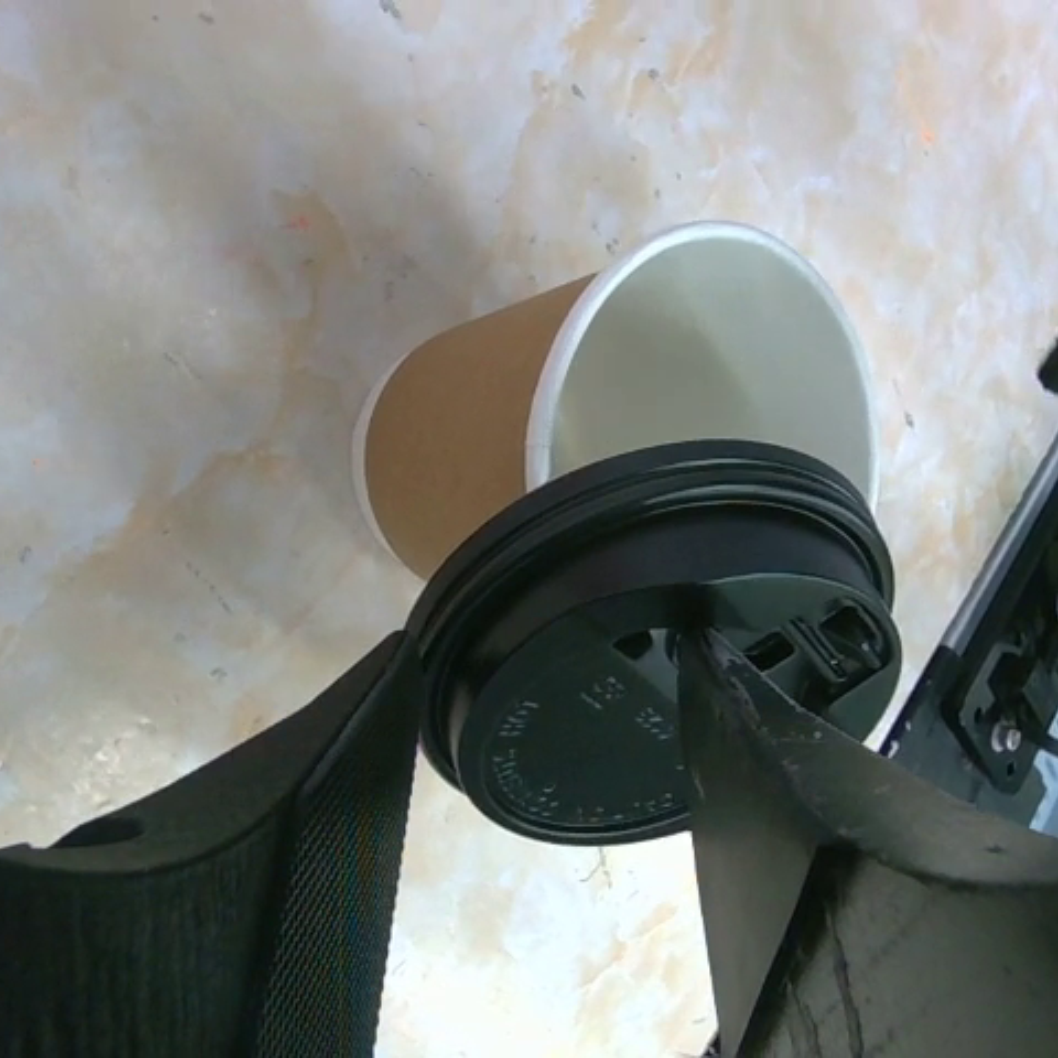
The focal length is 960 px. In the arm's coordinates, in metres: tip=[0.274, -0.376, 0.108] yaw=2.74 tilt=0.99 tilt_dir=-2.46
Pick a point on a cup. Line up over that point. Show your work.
Cup: pixel (693, 347)
Spot straight below the gripper: (549, 652)
Gap right in the image ≈ 0.057 m
Gap up in the image ≈ 0.057 m
Image right, in the arm's axes = (cos(yaw), sin(yaw)) = (cos(2.74), sin(2.74)) = (-0.920, 0.391)
Image up, in the arm's axes = (-sin(yaw), cos(yaw)) = (-0.391, -0.920)
Move = gap right × image right + gap up × image up = 0.057 × (-0.920, 0.391) + 0.057 × (-0.391, -0.920) = (-0.075, -0.030) m
Goal = tip + move = (0.274, -0.376) + (-0.075, -0.030) = (0.199, -0.406) m
Length of the move = √((-0.075)² + (-0.030)²) = 0.081 m
Lined up before moving (within 0.02 m)? 0.081 ≥ 0.02, so no
